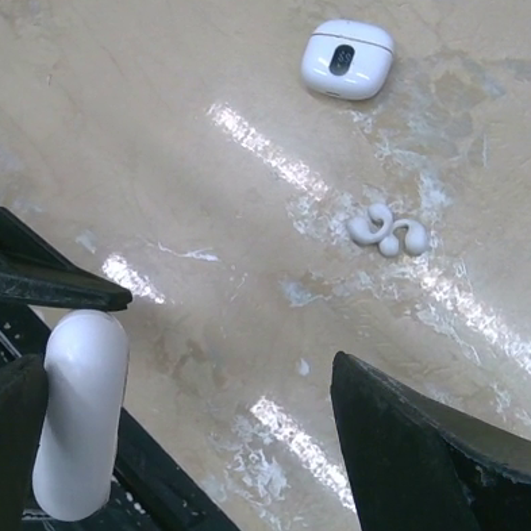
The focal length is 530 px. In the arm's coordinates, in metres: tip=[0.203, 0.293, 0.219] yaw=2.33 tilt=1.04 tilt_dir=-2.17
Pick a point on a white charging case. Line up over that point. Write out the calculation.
White charging case: pixel (349, 53)
Spot straight below the gripper: (297, 366)
Gap right in the picture: about 0.041 m
Gap up in the picture: about 0.187 m
Picture right, in the arm's axes = (cos(yaw), sin(yaw)) = (cos(2.33), sin(2.33)) = (-0.688, 0.725)
Picture up, in the arm's axes = (-sin(yaw), cos(yaw)) = (-0.725, -0.688)
Move = gap right * picture right + gap up * picture up = 0.041 * (-0.688, 0.725) + 0.187 * (-0.725, -0.688) = (-0.164, -0.099) m
Goal = tip + move = (0.203, 0.293) + (-0.164, -0.099) = (0.039, 0.194) m
Distance to move = sqrt((-0.164)^2 + (-0.099)^2) = 0.192 m
Lined up before the move (within 0.02 m)? 0.192 >= 0.02, so no
